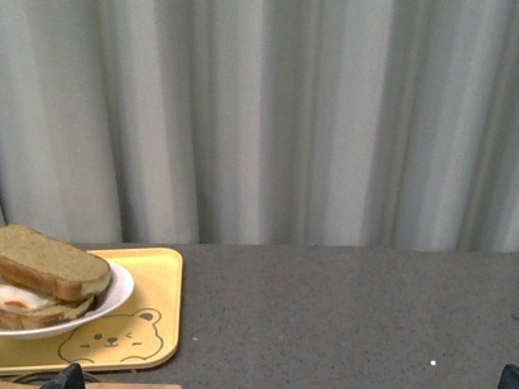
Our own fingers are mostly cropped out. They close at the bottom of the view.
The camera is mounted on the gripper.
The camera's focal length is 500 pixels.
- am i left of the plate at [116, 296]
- No
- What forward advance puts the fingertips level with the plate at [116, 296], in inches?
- Still 14.3 inches.
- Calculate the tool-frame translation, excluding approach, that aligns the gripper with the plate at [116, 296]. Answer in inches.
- It's 5.4 inches to the left and 8.7 inches down.
